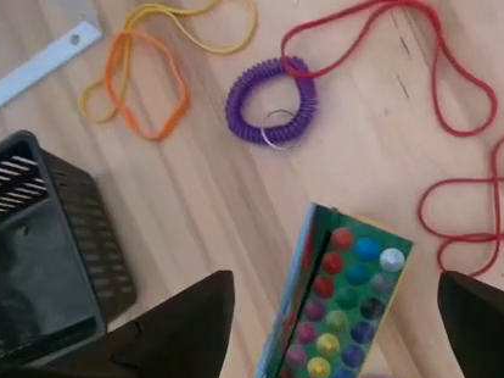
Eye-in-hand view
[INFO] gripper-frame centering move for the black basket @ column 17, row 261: left 20.2 cm / down 5.8 cm
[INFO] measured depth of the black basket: 26.1 cm
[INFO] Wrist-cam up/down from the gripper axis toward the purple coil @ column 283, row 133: up
